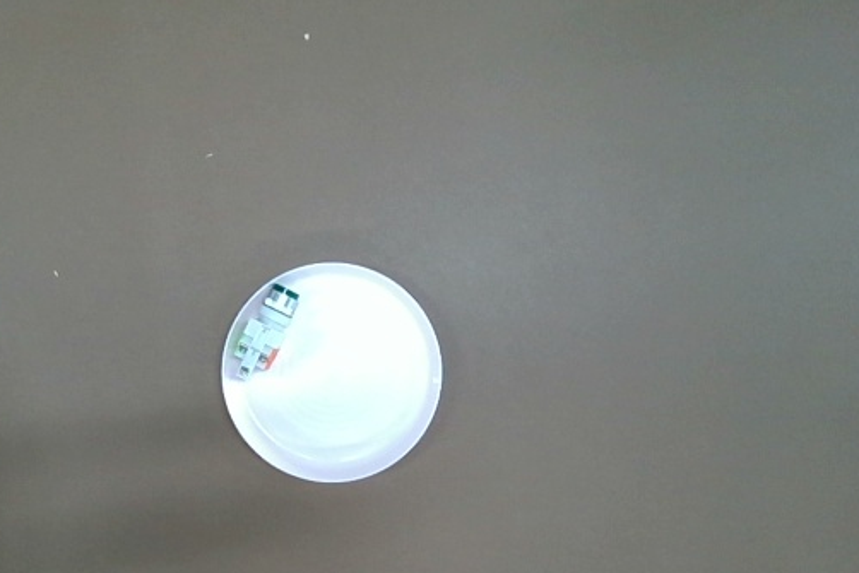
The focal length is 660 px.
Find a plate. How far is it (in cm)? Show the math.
Location: (348, 395)
Edge pixels: (221, 372), (440, 372)
Apparent span = 440 - 221 = 219 px
Real span ~ 18.5 cm
Depth = focal length * real span / apparent span = 660 * 18.5 / 219 = 55.8 cm
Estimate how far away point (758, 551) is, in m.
0.573
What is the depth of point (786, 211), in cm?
55.6
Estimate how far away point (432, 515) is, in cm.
57.7
